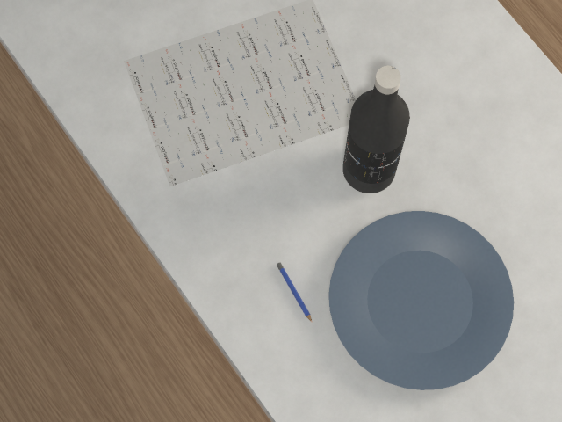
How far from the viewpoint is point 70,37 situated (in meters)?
1.806

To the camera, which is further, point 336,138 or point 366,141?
point 336,138

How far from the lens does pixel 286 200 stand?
5.657 feet

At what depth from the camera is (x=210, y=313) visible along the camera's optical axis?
5.478 feet

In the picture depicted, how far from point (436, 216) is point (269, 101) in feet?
0.974

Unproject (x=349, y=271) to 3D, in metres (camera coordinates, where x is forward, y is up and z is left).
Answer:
(1.677, -0.083, -0.093)

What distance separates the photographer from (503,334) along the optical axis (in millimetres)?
1646

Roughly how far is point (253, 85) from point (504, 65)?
371 mm

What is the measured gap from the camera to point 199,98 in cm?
177.5

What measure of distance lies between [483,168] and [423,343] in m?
0.273

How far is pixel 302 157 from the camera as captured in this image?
1746 millimetres

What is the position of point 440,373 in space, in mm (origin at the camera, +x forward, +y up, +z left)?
(1632, -216, -213)

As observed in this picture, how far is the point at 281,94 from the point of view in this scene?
1.778 metres

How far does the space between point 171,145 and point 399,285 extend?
0.381m

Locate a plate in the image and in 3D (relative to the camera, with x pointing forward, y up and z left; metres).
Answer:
[421, 300], at (1.674, -0.122, -0.192)

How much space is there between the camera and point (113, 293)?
241.6 centimetres

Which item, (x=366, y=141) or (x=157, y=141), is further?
(x=157, y=141)
